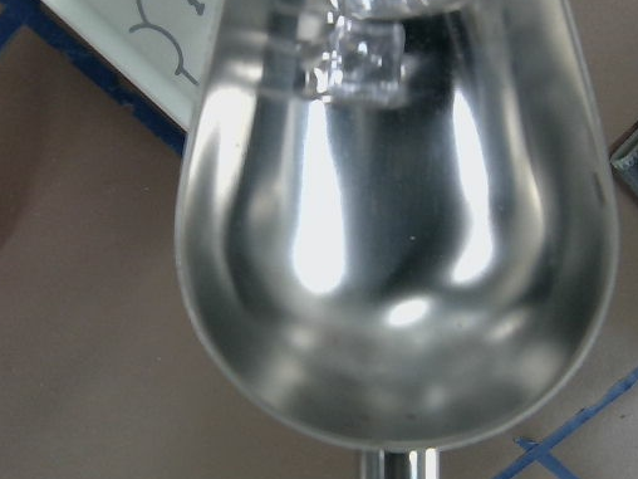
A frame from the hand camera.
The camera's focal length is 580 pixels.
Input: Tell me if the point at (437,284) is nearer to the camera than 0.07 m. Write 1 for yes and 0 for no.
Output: 0
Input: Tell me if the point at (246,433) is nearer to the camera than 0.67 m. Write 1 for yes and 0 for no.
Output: 1
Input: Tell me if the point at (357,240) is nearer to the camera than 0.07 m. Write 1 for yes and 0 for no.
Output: 0
